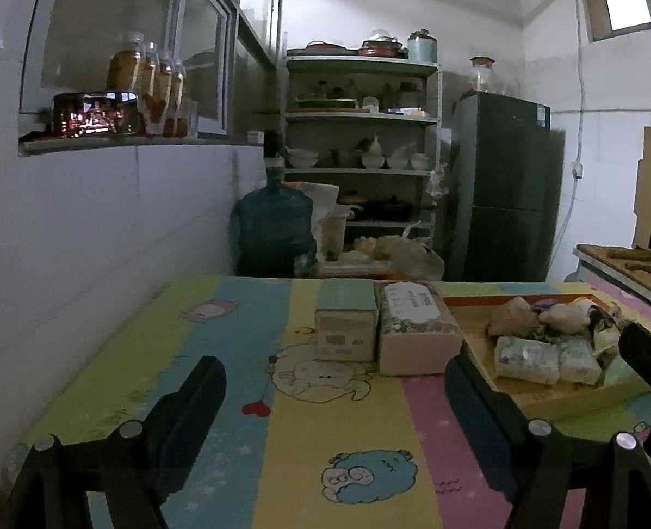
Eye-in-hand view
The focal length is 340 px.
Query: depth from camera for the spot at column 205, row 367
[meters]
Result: 0.102
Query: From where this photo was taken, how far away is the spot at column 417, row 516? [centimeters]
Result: 17.9
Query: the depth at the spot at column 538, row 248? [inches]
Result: 78.9
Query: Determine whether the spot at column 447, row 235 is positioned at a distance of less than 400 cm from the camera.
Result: yep
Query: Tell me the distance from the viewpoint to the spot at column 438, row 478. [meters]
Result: 0.209
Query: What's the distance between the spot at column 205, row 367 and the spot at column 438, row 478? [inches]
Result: 8.3
